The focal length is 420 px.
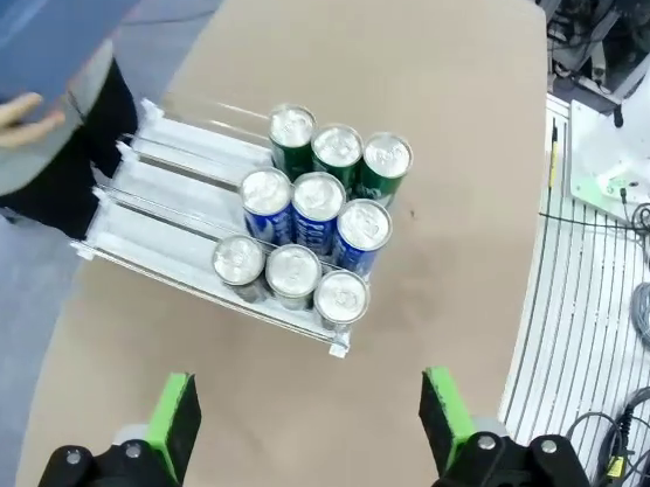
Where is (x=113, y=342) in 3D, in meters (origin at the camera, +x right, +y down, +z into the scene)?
(-0.274, 0.129, 0.490)

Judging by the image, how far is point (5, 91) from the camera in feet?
0.781

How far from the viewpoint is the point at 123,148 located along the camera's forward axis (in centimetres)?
53.4

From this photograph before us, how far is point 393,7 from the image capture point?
671mm

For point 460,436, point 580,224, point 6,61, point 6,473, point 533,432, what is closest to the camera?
point 460,436

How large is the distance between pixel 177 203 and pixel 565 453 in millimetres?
534

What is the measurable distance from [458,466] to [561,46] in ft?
6.577

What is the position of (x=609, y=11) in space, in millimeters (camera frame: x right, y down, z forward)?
(1185, -958, 1258)

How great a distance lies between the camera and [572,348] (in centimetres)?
65.1

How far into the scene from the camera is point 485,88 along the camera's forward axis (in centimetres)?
63.1

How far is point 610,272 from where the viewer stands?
0.699m

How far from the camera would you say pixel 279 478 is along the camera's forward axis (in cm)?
45.7

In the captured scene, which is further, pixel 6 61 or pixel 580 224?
pixel 580 224

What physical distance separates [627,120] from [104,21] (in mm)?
810

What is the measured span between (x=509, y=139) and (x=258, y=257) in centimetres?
44.4

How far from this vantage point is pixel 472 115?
61.3cm

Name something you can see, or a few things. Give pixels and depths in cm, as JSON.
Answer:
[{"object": "dispenser", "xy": [163, 179], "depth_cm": 54.8}, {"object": "cans", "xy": [315, 227], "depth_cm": 41.4}, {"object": "empty blue bin", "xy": [41, 12], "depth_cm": 22.9}]

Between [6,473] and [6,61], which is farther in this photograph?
[6,473]
